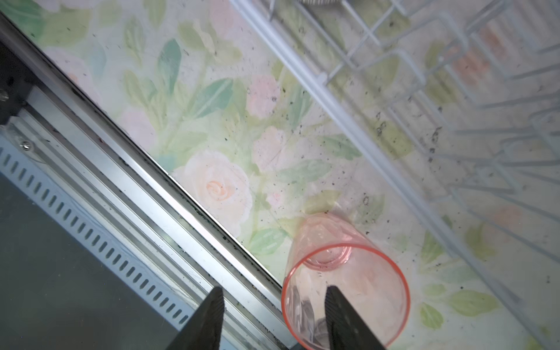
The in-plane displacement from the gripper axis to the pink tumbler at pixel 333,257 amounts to 7cm right and 8cm down.
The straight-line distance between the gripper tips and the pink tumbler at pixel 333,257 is 14cm.
